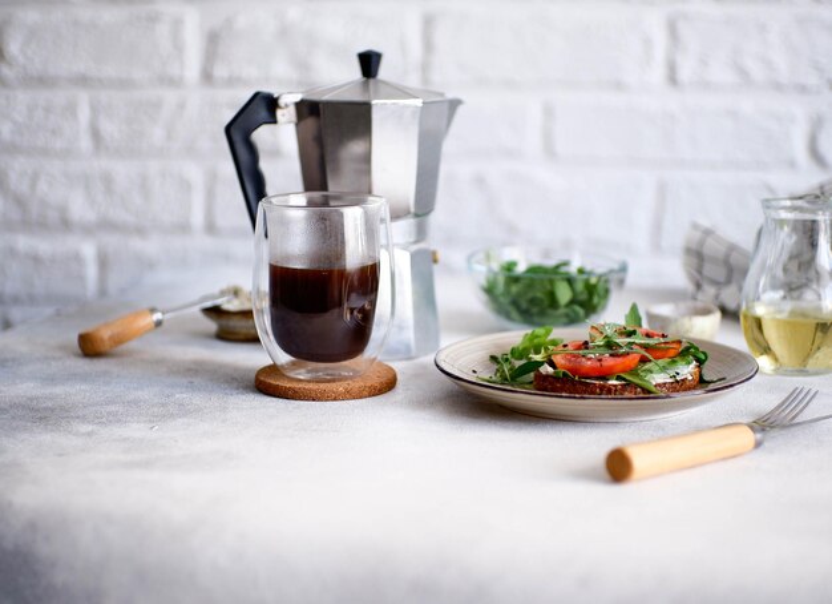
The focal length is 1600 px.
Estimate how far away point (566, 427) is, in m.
1.010
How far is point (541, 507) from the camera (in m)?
0.871
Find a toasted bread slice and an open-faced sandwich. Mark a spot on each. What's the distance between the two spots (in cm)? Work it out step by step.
Toasted bread slice: at (612, 385), depth ≈ 99.8 cm
Open-faced sandwich: at (604, 361), depth ≈ 100.2 cm
Difference in the image plane ≈ 1.5 cm
Depth difference = 100.2 - 99.8 = 0.4 cm
Total distance = sqrt(difference in the image plane^2 + depth difference^2) = sqrt(1.5^2 + 0.4^2) = 1.6 cm
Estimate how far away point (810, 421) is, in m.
1.009
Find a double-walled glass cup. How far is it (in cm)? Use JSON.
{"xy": [323, 282], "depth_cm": 106.8}
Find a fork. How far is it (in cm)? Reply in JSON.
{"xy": [707, 441], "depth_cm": 92.8}
